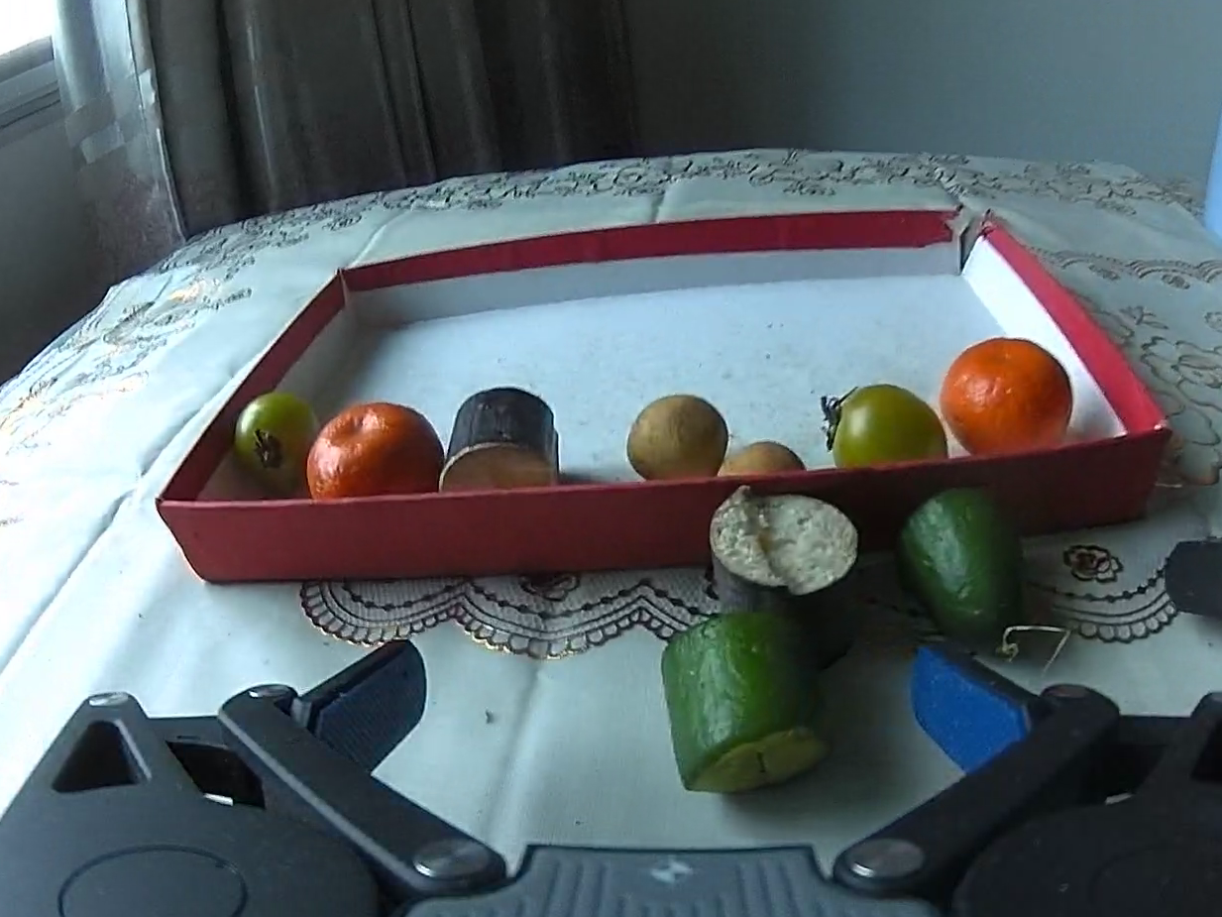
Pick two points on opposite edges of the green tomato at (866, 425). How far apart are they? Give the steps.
Actual span ~ 3.5 cm
Endpoints: (825, 430), (939, 418)
Apparent span = sqrt((939 - 825)**2 + (430 - 418)**2) = 115 px
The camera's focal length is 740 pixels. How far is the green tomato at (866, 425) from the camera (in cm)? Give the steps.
Distance = focal length * actual span / apparent span = 740 * 3.5 / 115 = 22.5 cm
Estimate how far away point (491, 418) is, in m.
0.212
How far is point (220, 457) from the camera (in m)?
0.232
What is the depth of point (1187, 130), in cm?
83.4
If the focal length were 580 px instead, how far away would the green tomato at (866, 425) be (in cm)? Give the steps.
Distance = focal length * actual span / apparent span = 580 * 3.5 / 115 = 17.7 cm
